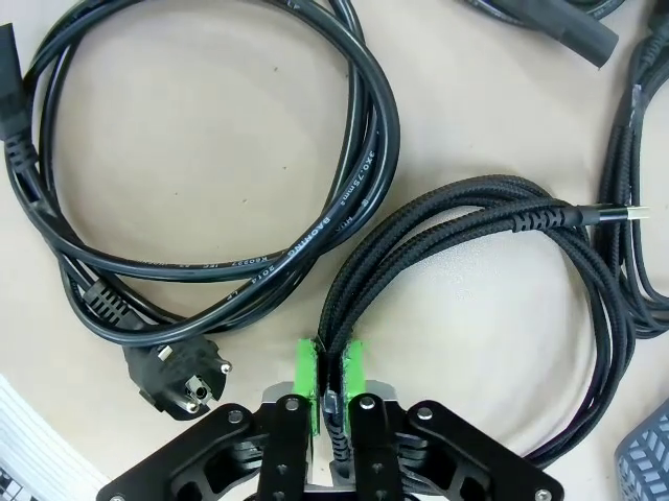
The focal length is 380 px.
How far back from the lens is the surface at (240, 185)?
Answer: Around 13.8 cm.
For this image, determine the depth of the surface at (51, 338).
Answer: 16.2 cm, roughly.
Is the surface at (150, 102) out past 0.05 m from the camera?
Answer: yes
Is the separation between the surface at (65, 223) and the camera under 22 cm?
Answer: yes
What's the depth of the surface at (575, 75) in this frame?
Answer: 12.2 cm.
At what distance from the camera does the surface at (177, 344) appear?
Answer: It's about 13.1 cm away.
